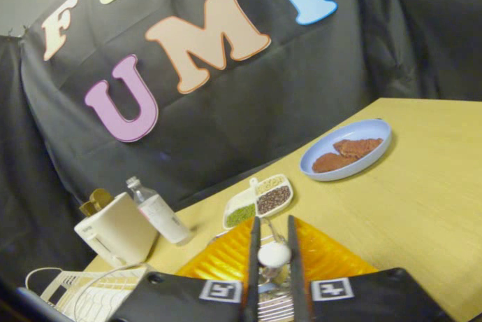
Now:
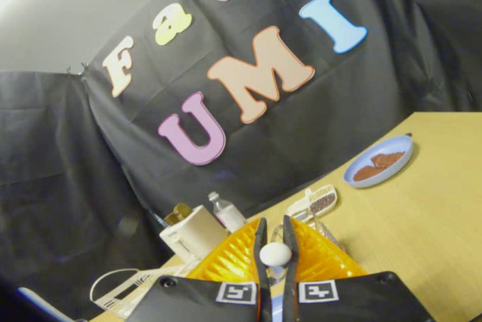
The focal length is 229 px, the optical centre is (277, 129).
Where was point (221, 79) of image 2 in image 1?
[161, 40]
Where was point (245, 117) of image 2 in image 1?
[183, 87]
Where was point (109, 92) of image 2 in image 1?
[41, 54]
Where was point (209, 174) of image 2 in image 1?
[138, 154]
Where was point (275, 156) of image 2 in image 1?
[212, 136]
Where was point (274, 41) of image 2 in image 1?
[230, 4]
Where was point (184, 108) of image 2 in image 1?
[114, 73]
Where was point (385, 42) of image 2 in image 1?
[356, 21]
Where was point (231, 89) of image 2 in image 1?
[170, 52]
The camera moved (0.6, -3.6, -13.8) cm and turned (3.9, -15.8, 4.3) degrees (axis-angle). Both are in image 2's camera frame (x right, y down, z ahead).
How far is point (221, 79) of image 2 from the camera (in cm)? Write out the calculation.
Same point in image 1: (161, 40)
Lens distortion: too large to triangulate
Depth ≈ 96.4 cm
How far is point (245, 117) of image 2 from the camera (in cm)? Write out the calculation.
Same point in image 1: (183, 87)
Lens distortion: too large to triangulate
Depth ≈ 96.0 cm
